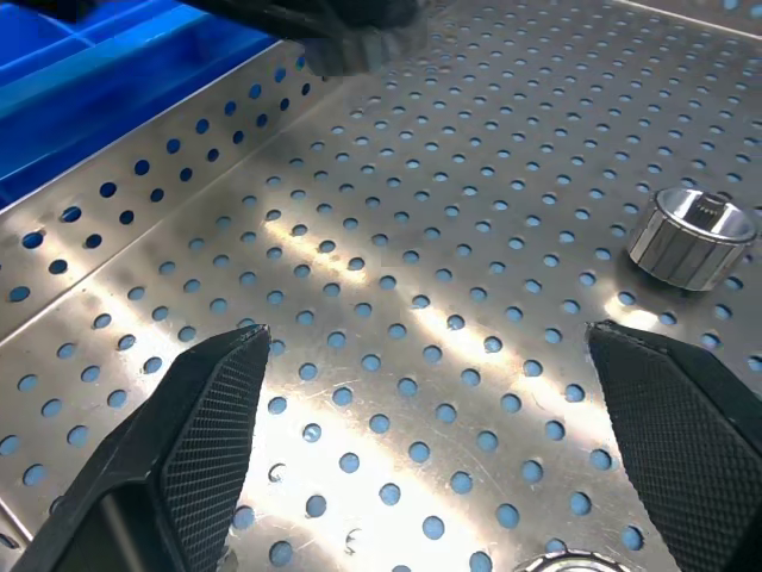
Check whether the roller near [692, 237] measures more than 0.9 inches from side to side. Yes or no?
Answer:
yes
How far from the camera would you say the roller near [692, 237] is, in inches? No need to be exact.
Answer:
about 6 inches
